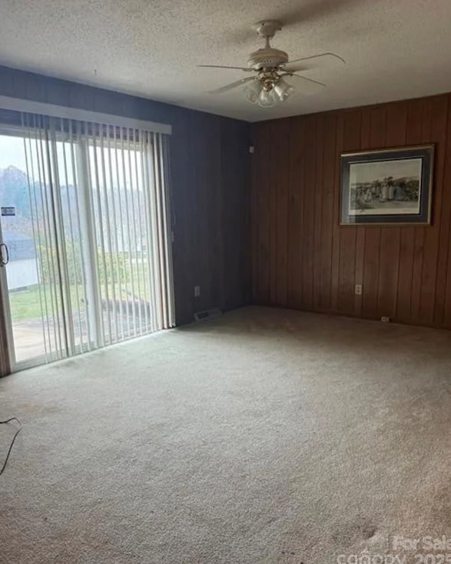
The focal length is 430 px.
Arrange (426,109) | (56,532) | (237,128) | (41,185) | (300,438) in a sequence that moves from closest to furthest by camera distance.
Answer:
(56,532) < (300,438) < (41,185) < (426,109) < (237,128)

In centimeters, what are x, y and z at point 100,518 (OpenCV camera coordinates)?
(-52, 98, 181)

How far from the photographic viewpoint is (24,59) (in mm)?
3055

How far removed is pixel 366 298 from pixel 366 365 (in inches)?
62.6

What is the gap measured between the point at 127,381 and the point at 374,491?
1937 millimetres

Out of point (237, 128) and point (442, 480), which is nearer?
point (442, 480)

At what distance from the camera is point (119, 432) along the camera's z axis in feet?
8.20

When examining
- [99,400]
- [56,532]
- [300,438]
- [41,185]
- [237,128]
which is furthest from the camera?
[237,128]

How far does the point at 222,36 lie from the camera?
2.68 metres

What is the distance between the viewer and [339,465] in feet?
7.06

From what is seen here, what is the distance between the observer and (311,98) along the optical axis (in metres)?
4.24

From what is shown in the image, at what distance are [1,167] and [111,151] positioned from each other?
3.23 feet

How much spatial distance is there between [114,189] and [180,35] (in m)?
1.70

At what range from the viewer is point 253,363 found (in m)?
3.60

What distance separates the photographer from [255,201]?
5.63 meters

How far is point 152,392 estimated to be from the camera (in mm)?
3067

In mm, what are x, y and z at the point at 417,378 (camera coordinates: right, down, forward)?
(1421, 715, 3193)

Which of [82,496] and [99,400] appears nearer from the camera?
[82,496]

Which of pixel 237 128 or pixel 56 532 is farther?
pixel 237 128

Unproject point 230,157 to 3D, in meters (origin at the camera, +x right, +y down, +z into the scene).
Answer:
(0.06, -1.54, 5.29)

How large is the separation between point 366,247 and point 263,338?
1622 millimetres

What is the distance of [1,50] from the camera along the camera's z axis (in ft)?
9.37

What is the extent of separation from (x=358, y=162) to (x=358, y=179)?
0.60ft
